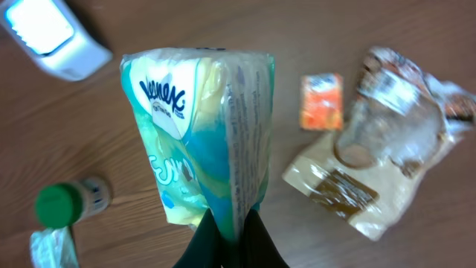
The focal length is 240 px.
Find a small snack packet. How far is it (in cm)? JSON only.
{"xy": [358, 171], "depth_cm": 32.1}
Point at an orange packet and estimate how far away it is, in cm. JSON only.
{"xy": [321, 85], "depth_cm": 32.3}
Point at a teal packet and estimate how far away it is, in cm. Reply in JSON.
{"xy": [198, 90], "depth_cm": 6.0}
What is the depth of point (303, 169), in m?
0.34
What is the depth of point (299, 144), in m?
0.36
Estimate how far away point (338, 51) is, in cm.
34.8
